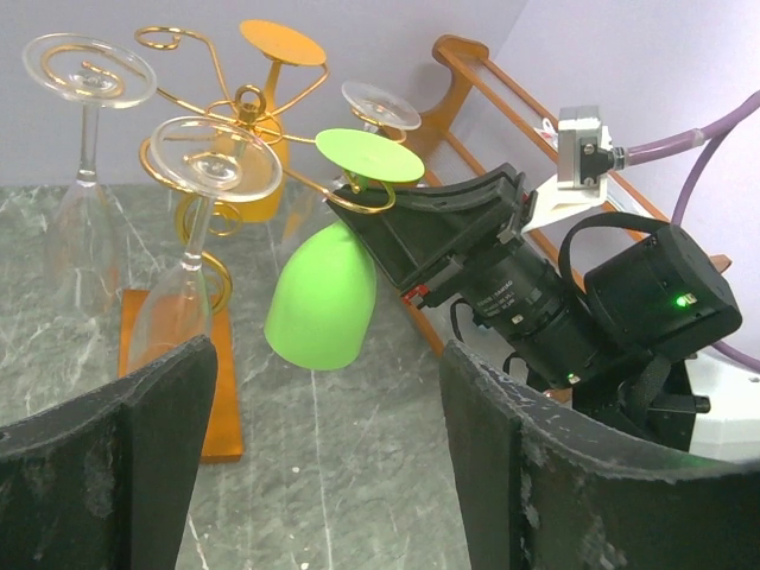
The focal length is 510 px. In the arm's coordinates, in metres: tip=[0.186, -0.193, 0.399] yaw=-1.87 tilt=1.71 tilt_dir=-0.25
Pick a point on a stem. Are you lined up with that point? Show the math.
Stem: pixel (88, 133)
Going straight down, the gripper lands: below the image
Error right in the image ≈ -0.136 m
Error up in the image ≈ 0.201 m
Image right, in the arm's axes = (cos(yaw), sin(yaw)) = (cos(-1.87), sin(-1.87)) = (-0.295, -0.956)
Image up, in the arm's axes = (-sin(yaw), cos(yaw)) = (0.956, -0.295)
Move = error right × image right + error up × image up = -0.136 × (-0.295, -0.956) + 0.201 × (0.956, -0.295) = (0.232, 0.071) m
Goal = tip + move = (0.186, -0.193) + (0.232, 0.071) = (0.418, -0.122) m
Length of the move = √(0.232² + 0.071²) = 0.243 m
Lined up (within 0.02 m)? 0.243 ≥ 0.02, so no
